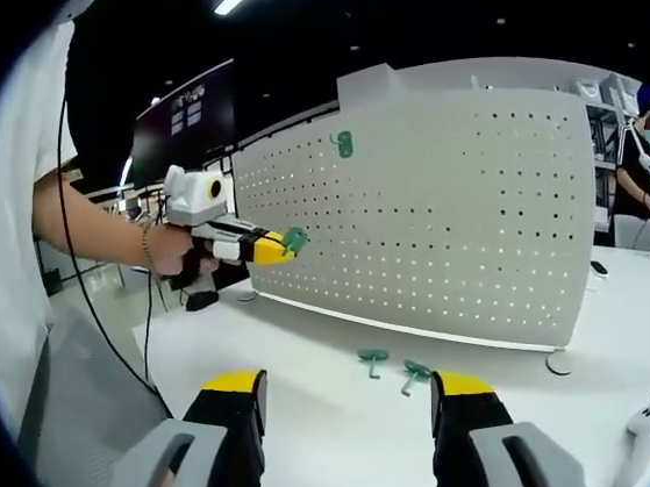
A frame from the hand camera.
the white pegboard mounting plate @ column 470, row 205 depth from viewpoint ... 0.282 meters.
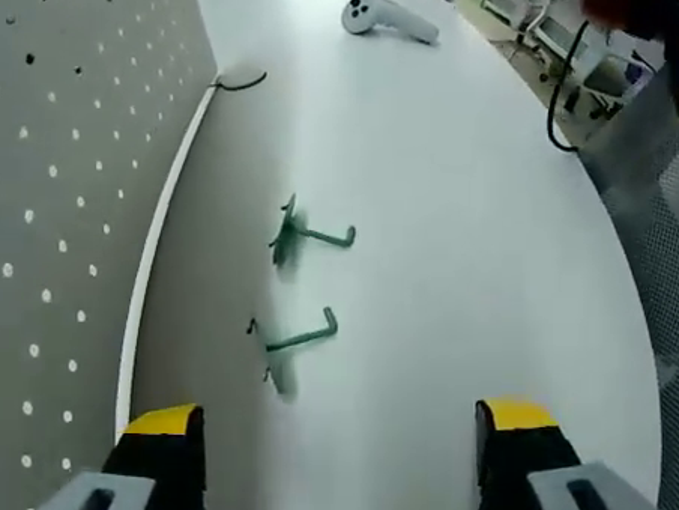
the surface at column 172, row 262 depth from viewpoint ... 0.189 meters.
